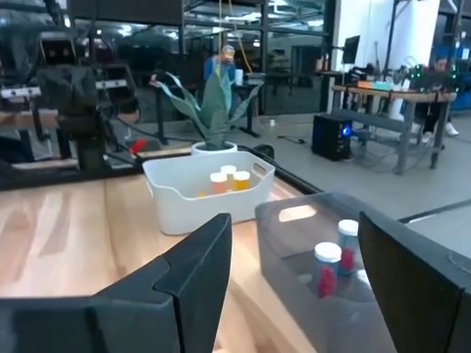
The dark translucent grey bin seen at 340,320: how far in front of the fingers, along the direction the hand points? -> 9.3 cm
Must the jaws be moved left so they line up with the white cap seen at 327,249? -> Nope
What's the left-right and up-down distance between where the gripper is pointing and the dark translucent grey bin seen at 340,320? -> Right by 4.1 cm / down by 13.3 cm
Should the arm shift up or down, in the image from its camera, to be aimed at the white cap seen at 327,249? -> Down
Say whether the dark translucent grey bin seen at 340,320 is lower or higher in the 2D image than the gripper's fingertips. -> Lower
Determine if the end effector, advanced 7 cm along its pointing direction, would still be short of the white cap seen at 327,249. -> Yep
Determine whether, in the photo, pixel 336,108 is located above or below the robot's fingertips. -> Above
